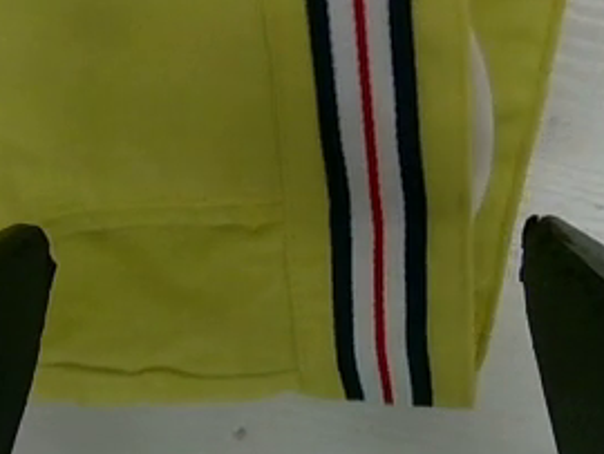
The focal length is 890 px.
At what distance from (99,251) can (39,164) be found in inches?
0.88

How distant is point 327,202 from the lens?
0.177 metres

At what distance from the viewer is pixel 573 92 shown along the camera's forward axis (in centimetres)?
17.6

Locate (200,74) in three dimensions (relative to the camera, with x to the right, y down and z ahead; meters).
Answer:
(-0.020, -0.030, 0.170)

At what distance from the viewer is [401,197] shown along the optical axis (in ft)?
0.573

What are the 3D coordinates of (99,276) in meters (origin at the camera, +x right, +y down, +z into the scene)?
(-0.043, 0.010, 0.193)

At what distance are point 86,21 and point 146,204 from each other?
0.039 meters

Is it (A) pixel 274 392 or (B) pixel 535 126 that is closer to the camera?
(B) pixel 535 126

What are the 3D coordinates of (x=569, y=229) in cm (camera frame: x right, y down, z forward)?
(4.1, 0.0, 13.7)

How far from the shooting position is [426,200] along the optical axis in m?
0.175

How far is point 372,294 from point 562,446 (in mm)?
60

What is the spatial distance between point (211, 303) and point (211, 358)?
16mm

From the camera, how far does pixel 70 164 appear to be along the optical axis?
0.185 m

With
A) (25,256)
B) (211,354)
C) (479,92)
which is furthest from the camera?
(211,354)

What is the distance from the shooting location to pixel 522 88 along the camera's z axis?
0.172 meters

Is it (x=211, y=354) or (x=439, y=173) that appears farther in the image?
(x=211, y=354)

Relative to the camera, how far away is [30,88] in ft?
0.596

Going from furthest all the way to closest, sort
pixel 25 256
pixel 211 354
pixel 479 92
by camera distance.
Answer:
pixel 211 354, pixel 479 92, pixel 25 256

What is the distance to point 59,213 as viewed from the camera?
18.9cm

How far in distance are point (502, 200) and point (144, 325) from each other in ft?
0.269

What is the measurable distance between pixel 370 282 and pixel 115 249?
2.13 inches

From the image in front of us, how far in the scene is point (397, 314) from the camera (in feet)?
0.611

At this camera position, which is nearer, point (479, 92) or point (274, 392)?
point (479, 92)
